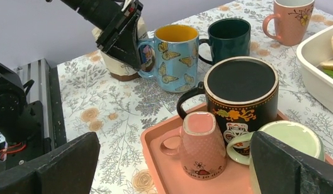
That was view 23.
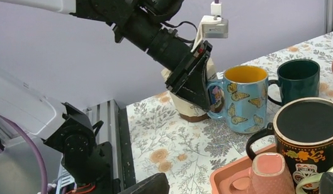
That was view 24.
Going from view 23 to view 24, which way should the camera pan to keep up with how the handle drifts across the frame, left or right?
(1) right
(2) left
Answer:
(1) right
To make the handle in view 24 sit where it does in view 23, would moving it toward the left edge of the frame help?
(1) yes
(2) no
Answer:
(1) yes
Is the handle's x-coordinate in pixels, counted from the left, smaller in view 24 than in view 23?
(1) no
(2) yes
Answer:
(1) no
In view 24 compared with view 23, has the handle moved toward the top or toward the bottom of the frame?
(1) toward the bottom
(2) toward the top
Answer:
(1) toward the bottom
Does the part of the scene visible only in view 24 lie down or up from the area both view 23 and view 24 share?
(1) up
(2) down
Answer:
(1) up
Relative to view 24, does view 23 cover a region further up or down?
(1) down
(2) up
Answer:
(1) down
